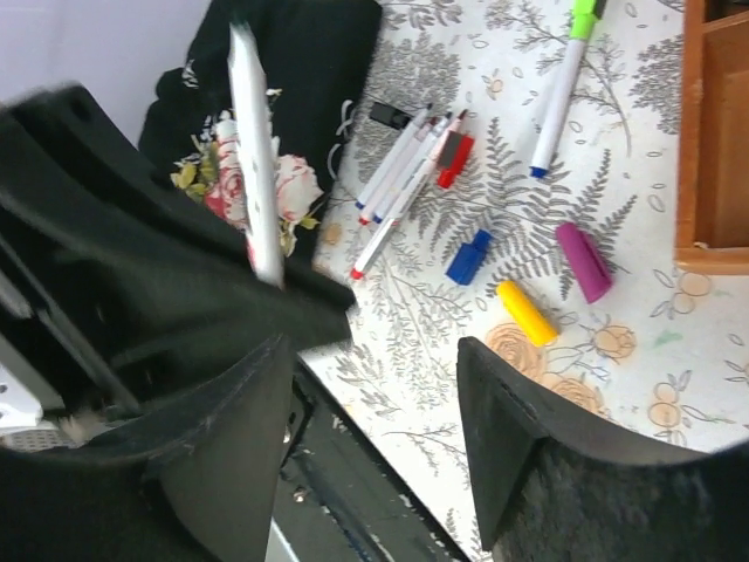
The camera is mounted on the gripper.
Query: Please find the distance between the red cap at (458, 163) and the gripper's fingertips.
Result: 190 millimeters.
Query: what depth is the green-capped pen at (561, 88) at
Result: The depth is 266 millimeters.
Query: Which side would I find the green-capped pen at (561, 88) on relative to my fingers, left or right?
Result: Easy: right.
